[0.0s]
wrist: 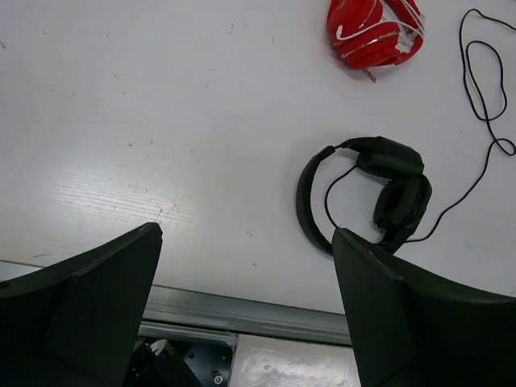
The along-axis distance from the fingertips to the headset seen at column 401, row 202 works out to 18.8 centimeters.
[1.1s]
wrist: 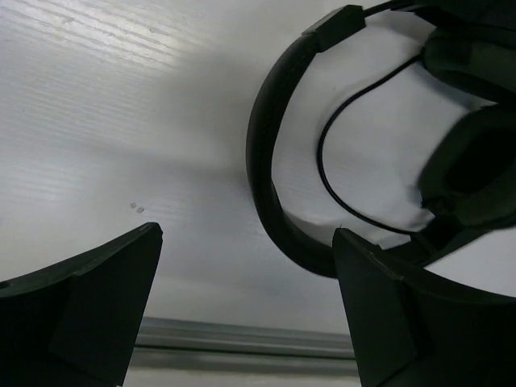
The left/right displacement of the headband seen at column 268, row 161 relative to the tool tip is 1.1 centimeters right.
